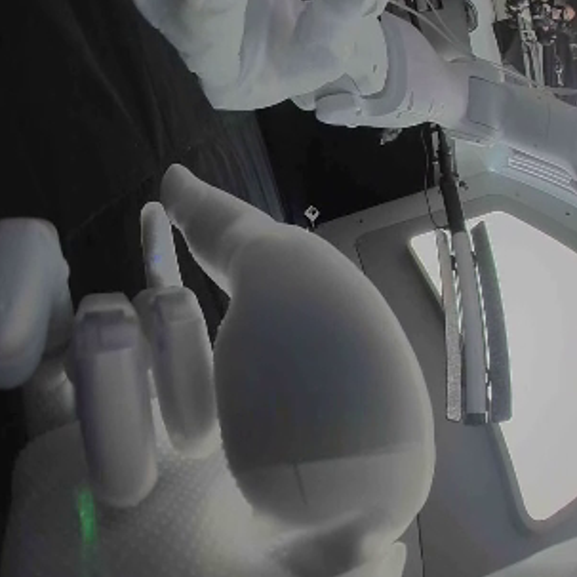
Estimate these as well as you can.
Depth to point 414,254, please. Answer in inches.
82.1 inches.
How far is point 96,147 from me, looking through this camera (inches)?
18.2 inches.
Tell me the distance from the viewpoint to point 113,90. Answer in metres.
0.520 metres.
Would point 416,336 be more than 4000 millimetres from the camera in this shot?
No.
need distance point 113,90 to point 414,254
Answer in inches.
87.5 inches.
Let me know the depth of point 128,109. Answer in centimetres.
58.5 centimetres.
